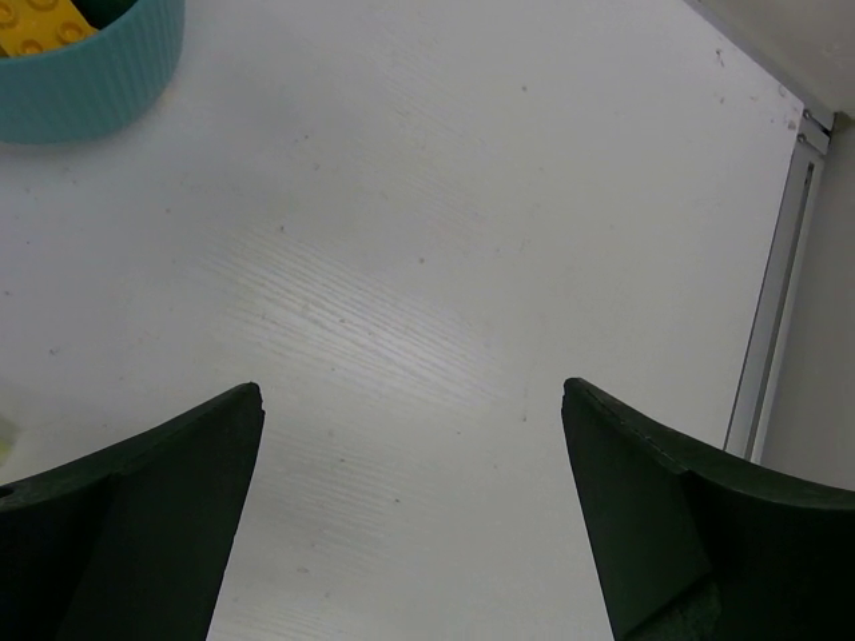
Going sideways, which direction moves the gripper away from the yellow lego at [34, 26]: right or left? right
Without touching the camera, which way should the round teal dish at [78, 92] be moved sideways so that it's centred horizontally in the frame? right
